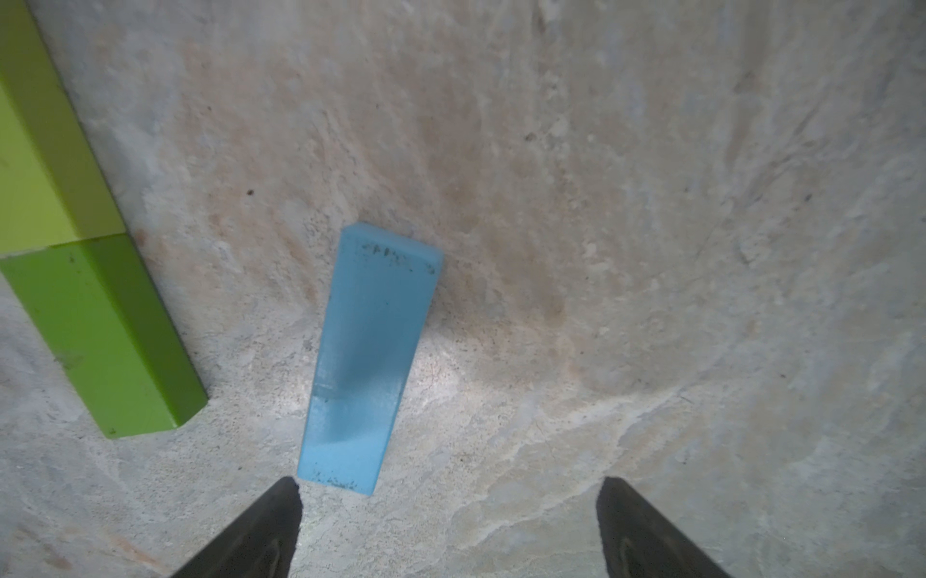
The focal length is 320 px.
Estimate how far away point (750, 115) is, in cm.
8.8
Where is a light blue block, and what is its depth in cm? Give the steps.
Pixel: (369, 360)
Edges: (331, 485), (395, 234)
Size in the image = √((395 - 331)² + (485 - 234)²) = 259 px
Physical size ≈ 8.7 cm
Depth = focal length · physical size / size in the image = 320 · 8.7 / 259 = 10.7 cm
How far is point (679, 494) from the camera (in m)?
0.134
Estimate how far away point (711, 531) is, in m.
0.140
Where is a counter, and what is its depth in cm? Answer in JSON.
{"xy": [651, 249], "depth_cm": 10.1}
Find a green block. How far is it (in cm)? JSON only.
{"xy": [100, 336], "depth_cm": 10.0}
